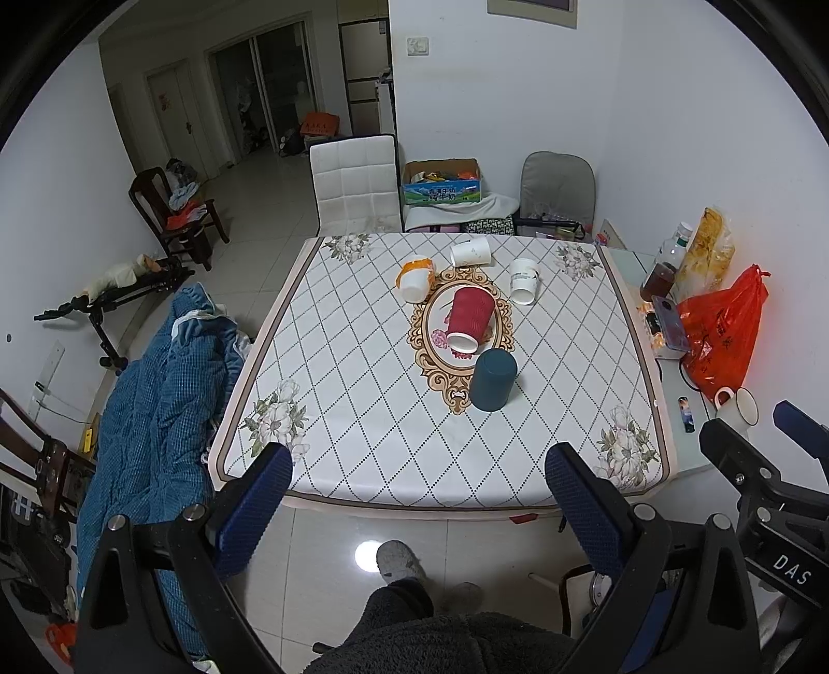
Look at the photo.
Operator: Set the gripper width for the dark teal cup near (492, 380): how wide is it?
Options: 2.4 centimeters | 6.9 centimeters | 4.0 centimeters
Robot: 6.9 centimeters
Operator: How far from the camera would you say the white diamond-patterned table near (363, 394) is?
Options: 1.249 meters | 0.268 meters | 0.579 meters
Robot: 0.579 meters
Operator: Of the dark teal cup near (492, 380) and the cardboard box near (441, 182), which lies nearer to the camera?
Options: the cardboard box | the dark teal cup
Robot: the dark teal cup
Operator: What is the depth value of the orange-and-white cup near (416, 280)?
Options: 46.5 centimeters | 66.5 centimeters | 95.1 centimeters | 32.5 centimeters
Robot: 66.5 centimeters
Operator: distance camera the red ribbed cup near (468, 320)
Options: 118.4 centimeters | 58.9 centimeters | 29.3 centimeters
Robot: 58.9 centimeters
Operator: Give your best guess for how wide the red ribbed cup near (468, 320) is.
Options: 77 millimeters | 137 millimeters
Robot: 77 millimeters
